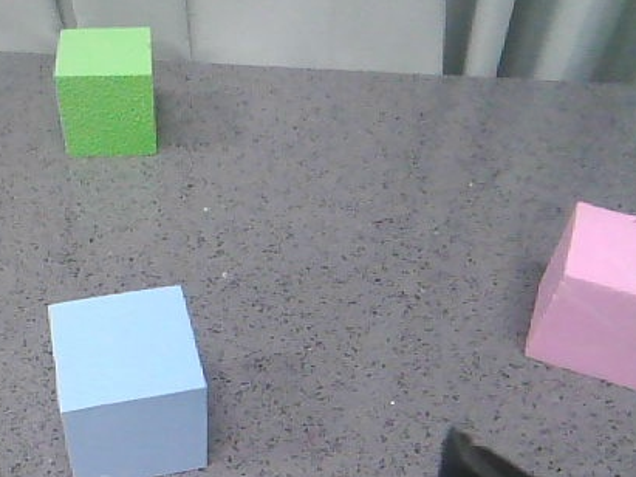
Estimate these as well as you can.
Compared with the spot now at the image centre, does the pink cube at x=619, y=313 slip out of the picture earlier or later when the camera turns left? Format: JSON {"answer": "earlier"}
If the pink cube at x=619, y=313 were turned to face away from the green cube at x=104, y=70, which way would it face in the image, right or left? Format: JSON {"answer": "right"}
If one sentence says the green cube at x=104, y=70 is not left of centre and another says the green cube at x=104, y=70 is not right of centre, which sentence is wrong, the first or the second? Format: JSON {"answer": "the first"}
